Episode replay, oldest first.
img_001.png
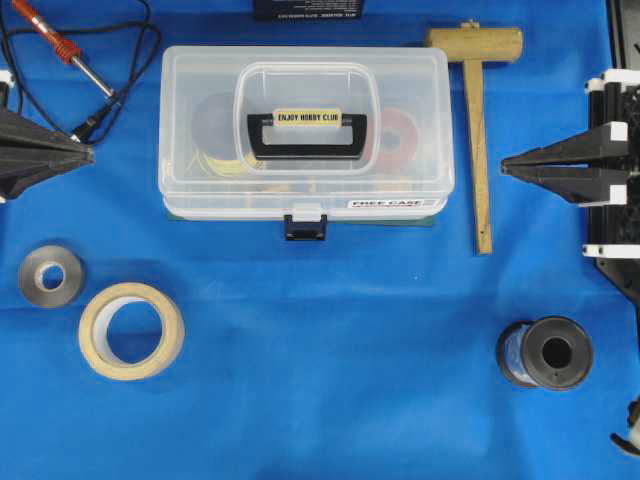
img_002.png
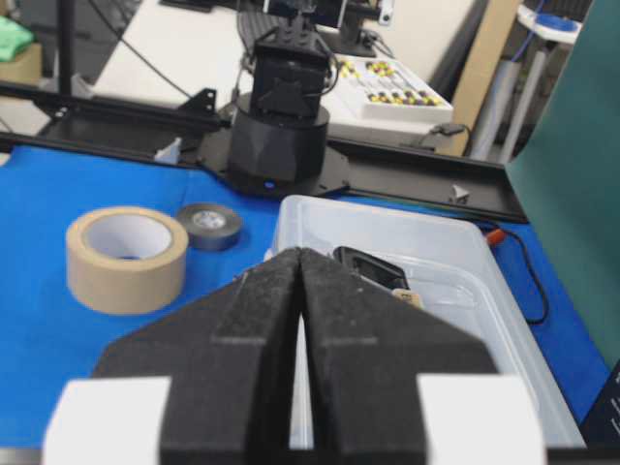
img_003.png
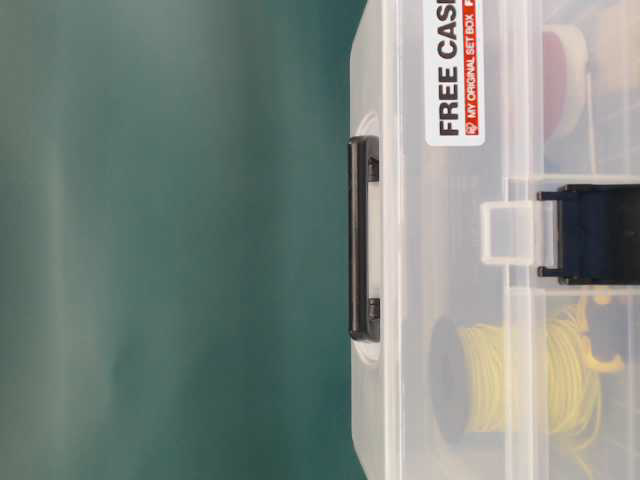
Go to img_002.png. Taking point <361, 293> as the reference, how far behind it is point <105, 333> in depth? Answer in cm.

40.1 centimeters, approximately.

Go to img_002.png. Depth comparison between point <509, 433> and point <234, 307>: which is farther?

It's point <234, 307>.

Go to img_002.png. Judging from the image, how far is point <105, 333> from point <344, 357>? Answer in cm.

46.7 centimeters or so.

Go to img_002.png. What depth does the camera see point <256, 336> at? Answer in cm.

9.4 centimeters, roughly.

